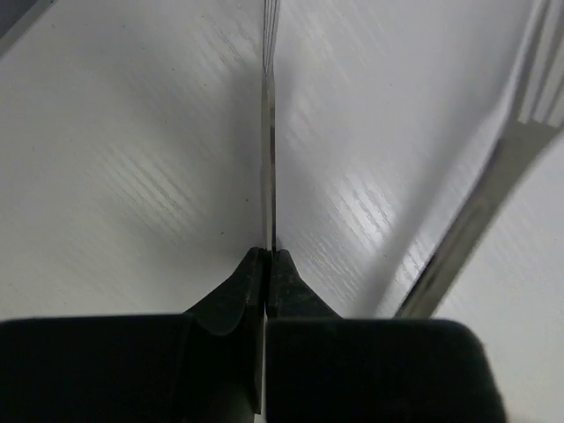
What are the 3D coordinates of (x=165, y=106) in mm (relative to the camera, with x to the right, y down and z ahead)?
(-44, -41, 126)

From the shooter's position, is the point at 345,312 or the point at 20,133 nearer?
the point at 20,133

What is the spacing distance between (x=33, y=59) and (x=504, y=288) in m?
0.22

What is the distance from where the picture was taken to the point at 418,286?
0.16m

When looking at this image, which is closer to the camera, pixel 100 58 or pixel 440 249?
pixel 100 58

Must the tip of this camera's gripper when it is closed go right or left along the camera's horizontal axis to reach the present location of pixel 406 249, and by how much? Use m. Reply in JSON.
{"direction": "right", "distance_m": 0.061}

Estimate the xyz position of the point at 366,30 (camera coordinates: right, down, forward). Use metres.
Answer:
(0.030, -0.068, 0.125)

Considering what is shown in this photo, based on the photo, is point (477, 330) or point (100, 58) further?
point (477, 330)

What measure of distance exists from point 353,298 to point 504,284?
0.07 m

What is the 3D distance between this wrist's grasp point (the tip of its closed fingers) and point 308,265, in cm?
1.8

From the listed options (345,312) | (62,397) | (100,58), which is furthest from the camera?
(345,312)

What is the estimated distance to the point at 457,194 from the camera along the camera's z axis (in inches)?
5.85

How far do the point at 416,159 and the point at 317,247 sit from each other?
5.5cm

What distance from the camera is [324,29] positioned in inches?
4.86

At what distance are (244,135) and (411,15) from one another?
0.08 meters

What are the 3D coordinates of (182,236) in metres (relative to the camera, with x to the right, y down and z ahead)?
(-0.042, 0.008, 0.142)

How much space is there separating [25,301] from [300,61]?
15.0 centimetres

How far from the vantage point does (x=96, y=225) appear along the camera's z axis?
13.7 centimetres

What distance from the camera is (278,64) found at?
0.412 feet

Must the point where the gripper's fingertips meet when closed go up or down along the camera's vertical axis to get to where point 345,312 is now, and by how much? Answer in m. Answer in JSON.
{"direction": "down", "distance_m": 0.029}

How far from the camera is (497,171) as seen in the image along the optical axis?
143mm

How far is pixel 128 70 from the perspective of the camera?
4.78 inches

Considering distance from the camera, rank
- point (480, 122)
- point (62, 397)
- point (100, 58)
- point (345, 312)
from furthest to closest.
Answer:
point (345, 312) > point (480, 122) > point (100, 58) > point (62, 397)

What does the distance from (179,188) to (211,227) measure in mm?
21

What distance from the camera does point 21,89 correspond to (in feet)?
0.40

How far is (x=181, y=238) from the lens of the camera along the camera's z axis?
14.3cm

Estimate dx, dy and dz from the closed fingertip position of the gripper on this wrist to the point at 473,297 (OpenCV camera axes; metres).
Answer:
(0.098, 0.023, 0.017)
